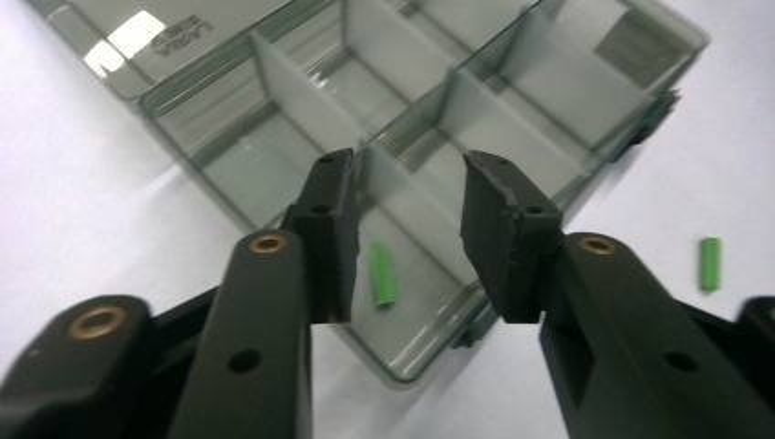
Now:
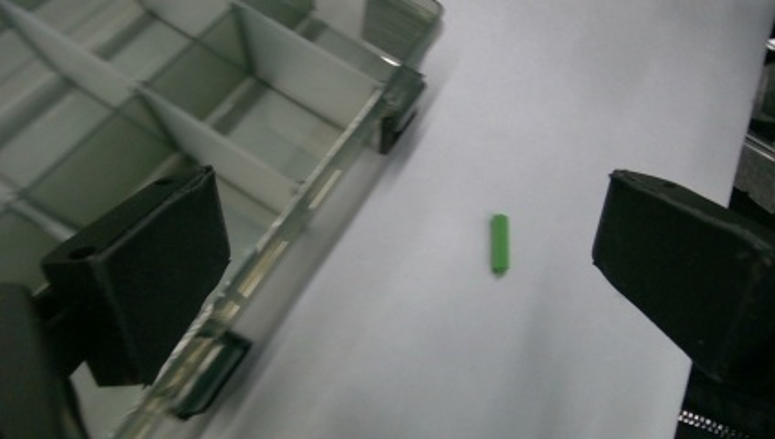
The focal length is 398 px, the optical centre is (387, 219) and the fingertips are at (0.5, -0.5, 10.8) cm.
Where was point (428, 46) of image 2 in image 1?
[685, 71]
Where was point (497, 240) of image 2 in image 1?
[707, 260]
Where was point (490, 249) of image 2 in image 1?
[699, 268]
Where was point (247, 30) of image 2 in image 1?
[521, 33]
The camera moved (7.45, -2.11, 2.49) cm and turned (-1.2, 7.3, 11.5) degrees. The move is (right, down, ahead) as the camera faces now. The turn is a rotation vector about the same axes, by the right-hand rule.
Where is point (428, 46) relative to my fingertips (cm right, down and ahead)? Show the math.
Same point in image 1: (685, 71)
Lens distortion: small
Without the rotation = (685, 71) rotated by (1.2, -7.3, -11.5) degrees = (582, 25)
Disparity in x = 582 - 428 = 154 px
Pixels from centre = 582 - 387 = 195 px
Depth = (focal length * move right - pixels from centre * move ahead) / disparity = (398 * 7.45 - 195 * 2.49) / 154 = (2965.1 - 485.55) / 154 = 2479.55 / 154 = 16.1 cm
Right of the camera = (x - centre x) * depth / focal length = (428 - 387) * 16.1 / 398 = 1.7 cm
Down from the camera = (y - centre y) * depth / focal length = (46 - 219) * 16.1 / 398 = -7.0 cm
Offset = (right, down, depth) - fingertips = (1.7, -7.0, 16.1) - (0.5, -0.5, 10.8) = (1.2, -6.5, 5.3) cm
Between the fingers? no
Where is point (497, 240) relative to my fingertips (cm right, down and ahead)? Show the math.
Same point in image 1: (707, 260)
Lens distortion: small
Without the rotation = (707, 260) rotated by (1.2, -7.3, -11.5) degrees = (632, 194)
Disparity in x = 632 - 497 = 135 px
Pixels from centre = 632 - 387 = 245 px
Depth = (focal length * move right - pixels from centre * move ahead) / disparity = (398 * 7.45 - 245 * 2.49) / 135 = (2965.1 - 610.05) / 135 = 2355.05 / 135 = 17.4 cm
Right of the camera = (x - centre x) * depth / focal length = (497 - 387) * 17.4 / 398 = 4.8 cm
Down from the camera = (y - centre y) * depth / focal length = (240 - 219) * 17.4 / 398 = 0.9 cm
Offset = (right, down, depth) - fingertips = (4.8, 0.9, 17.4) - (0.5, -0.5, 10.8) = (4.3, 1.4, 6.6) cm
Between the fingers? no
